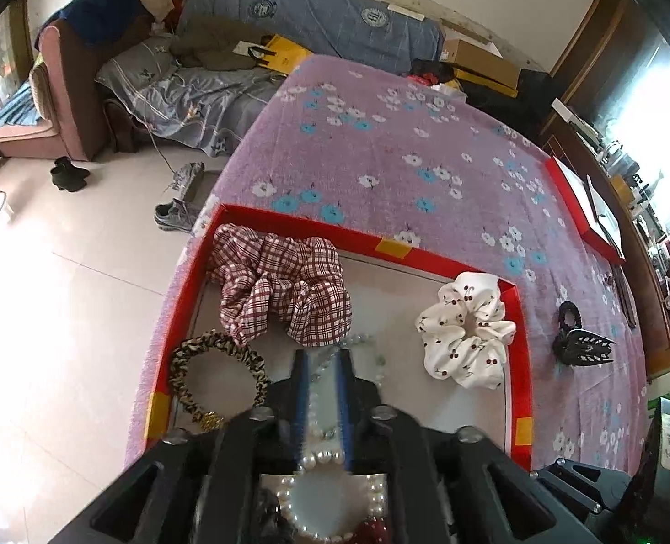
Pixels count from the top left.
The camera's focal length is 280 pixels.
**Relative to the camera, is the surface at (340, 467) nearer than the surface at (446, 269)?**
yes

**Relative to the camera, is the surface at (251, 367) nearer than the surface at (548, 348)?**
yes

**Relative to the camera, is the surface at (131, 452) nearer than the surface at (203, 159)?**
yes

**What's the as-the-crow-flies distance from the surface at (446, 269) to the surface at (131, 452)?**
I'd say 266mm.

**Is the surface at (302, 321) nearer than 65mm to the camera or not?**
no

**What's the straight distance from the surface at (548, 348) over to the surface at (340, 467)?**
They're about 268mm apart.

